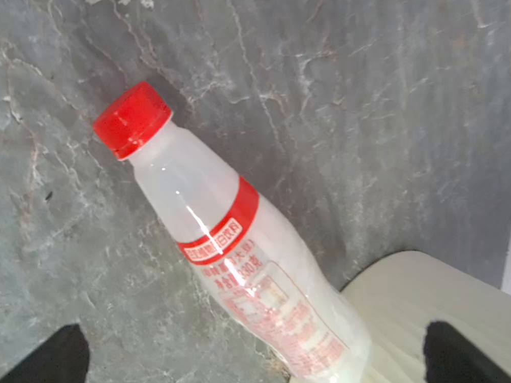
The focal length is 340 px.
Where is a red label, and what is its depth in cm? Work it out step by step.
Pixel: (205, 251)
Endpoints: (191, 262), (256, 191)
Size in the image = sqrt((256 - 191)^2 + (262 - 191)^2) = 96 px
Real size ≈ 4.4 cm
Depth = focal length * real size / size in the image = 340 * 4.4 / 96 = 15.6 cm
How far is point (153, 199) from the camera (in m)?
0.152
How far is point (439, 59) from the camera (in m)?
0.275
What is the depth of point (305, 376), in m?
0.197
